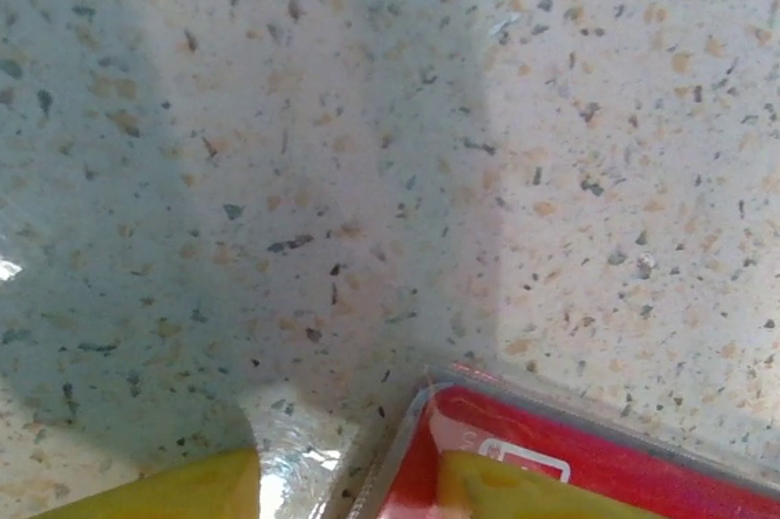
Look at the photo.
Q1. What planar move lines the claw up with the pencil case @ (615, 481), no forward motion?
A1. right 54 millimeters; down 11 millimeters

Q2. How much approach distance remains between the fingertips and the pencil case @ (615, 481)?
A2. 10 millimeters

